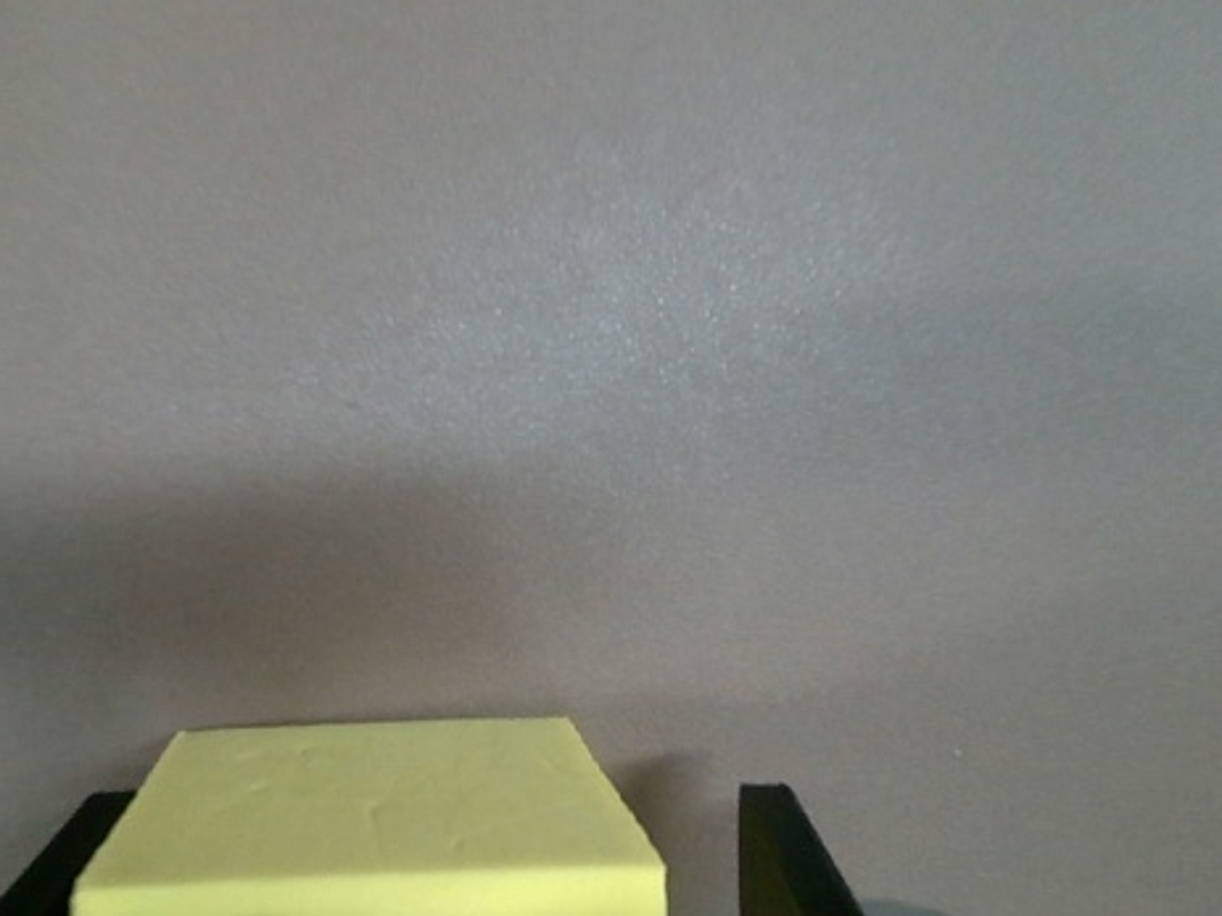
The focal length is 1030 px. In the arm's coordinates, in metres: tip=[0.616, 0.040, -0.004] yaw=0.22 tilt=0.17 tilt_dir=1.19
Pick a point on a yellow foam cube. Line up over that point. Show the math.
Yellow foam cube: at (368, 893)
Where the gripper would land: (442, 808)
Gap right in the image: about -0.009 m
Gap up in the image: about 0.010 m (as if seen from straight overhead; perspective puts the point's pixel below the landing spot)
Image right, in the arm's axes = (cos(yaw), sin(yaw)) = (cos(0.22), sin(0.22)) = (0.976, 0.218)
Image up, in the arm's axes = (-sin(yaw), cos(yaw)) = (-0.218, 0.976)
Move = gap right * image right + gap up * image up = -0.009 * (0.976, 0.218) + 0.010 * (-0.218, 0.976) = (-0.011, 0.008) m
New position = tip + move = (0.616, 0.040) + (-0.011, 0.008) = (0.605, 0.048) m
Distance to move = sqrt((-0.011)^2 + 0.008^2) = 0.014 m
Lined up before moving (within 0.02 m)? 0.014 < 0.02, so yes
